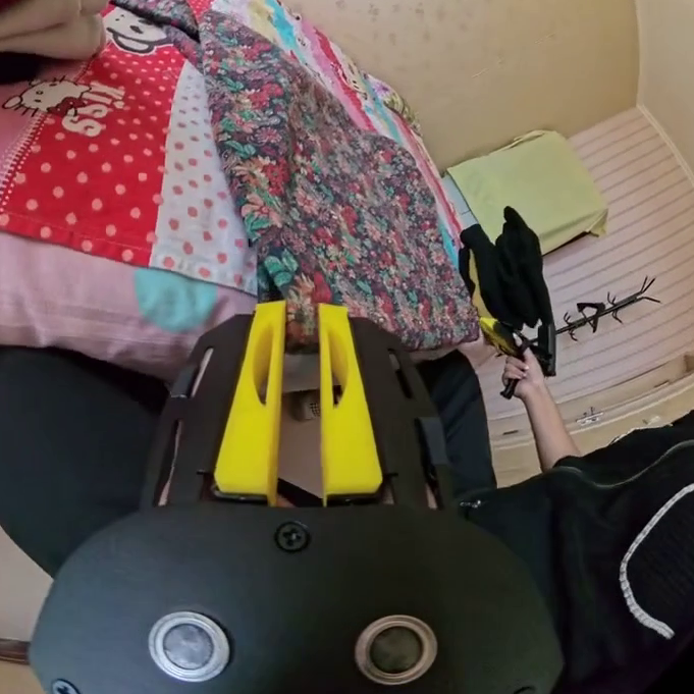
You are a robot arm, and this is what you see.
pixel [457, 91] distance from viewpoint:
159.4 cm
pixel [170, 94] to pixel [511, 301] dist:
111.8 cm
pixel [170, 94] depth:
21.8 cm
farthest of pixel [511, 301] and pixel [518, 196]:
Pixel [518, 196]
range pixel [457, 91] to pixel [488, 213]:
112.8 cm
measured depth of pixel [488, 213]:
235.8 cm
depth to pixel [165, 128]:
20.2 cm
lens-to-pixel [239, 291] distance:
24.3 cm
